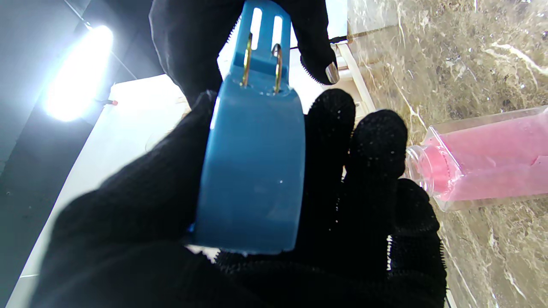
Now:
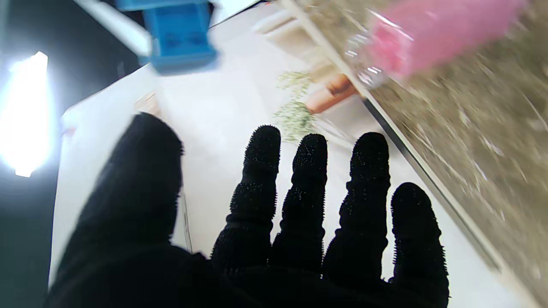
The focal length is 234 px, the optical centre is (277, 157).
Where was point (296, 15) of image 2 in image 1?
[351, 68]
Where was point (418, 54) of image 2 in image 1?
[466, 188]
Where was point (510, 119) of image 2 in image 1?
[541, 269]
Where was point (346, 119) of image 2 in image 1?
hidden
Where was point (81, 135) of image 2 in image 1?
[120, 110]
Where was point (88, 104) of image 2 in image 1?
[137, 84]
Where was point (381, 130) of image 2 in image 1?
hidden
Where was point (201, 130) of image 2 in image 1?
hidden
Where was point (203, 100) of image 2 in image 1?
hidden
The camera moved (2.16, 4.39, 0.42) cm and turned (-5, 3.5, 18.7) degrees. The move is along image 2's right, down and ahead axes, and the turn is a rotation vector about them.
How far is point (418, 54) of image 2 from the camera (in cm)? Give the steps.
Same point in image 1: (466, 188)
Lens distortion: small
Corrected for the turn = (466, 188) rotated by (5, -3.5, -18.7) degrees = (441, 110)
Shift in y = 110 - 54 = 56 px
Pixels from centre = 110 - 157 = -47 px
Depth = (focal length · move down - pixels from centre · move ahead) / shift = (234 · 4.39 - (-47) · 0.42) / 56 = (1027.26 - (-19.74)) / 56 = 1047 / 56 = 18.7 cm
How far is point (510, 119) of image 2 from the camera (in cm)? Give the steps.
Same point in image 1: (541, 269)
Lens distortion: too large to triangulate
Depth ≈ 24.3 cm
